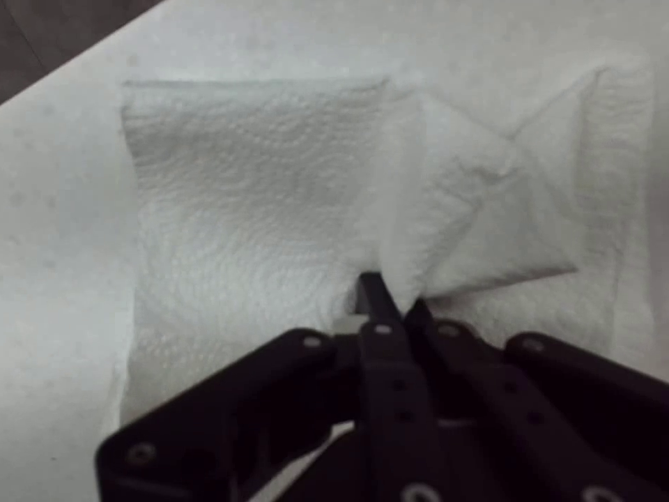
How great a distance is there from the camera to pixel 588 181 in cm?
15.9

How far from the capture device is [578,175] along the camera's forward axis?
0.16 metres

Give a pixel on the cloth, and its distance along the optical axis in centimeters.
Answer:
(251, 208), 16.6 centimeters

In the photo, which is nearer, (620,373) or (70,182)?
(620,373)

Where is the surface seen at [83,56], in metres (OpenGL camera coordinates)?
(-0.076, 0.059, -0.150)

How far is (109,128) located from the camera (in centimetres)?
15.9

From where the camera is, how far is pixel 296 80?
148 millimetres

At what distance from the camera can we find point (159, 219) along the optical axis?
0.562ft

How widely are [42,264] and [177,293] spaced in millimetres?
53

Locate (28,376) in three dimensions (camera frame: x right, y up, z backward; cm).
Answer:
(-12.8, -5.3, -20.5)

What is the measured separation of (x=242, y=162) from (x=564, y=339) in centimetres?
12.2

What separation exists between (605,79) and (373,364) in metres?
0.10

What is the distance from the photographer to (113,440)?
8.6 centimetres

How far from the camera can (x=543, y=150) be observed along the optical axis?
0.509 ft

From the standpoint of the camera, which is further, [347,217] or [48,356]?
[48,356]

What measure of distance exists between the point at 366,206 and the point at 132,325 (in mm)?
98

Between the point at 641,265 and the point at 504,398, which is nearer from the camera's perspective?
the point at 504,398

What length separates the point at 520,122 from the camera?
0.15 metres
